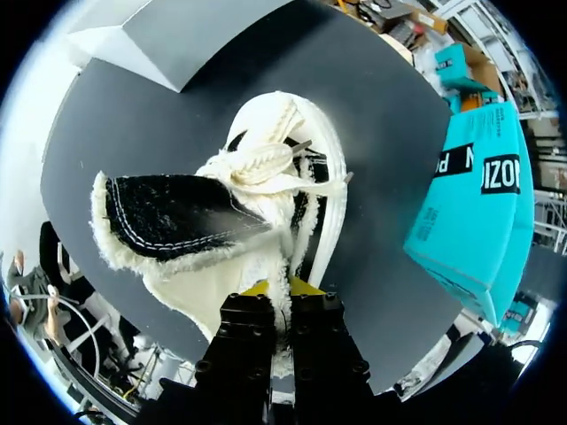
Query: Is it the case that the surface at (152,143) lies farther from the camera than the surface at (430,139)? True or false?
Result: false
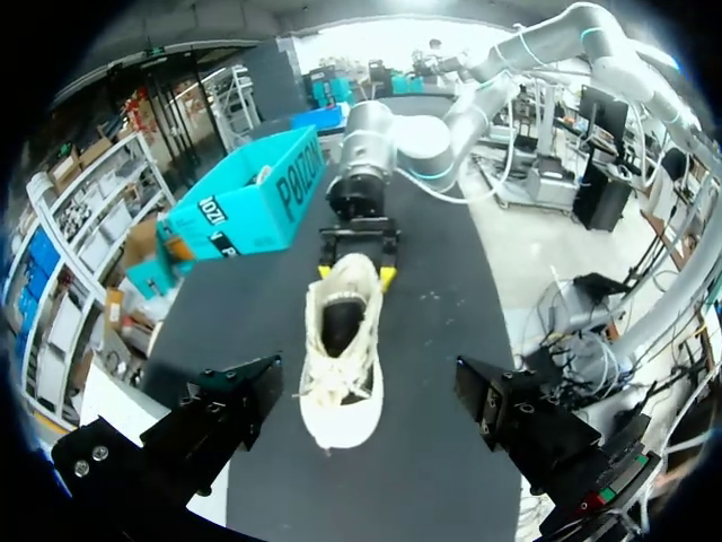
Query: Is it the case that the shoe at (341,351) lies farther from the camera than the surface at (509,217)? True or false?
Result: false
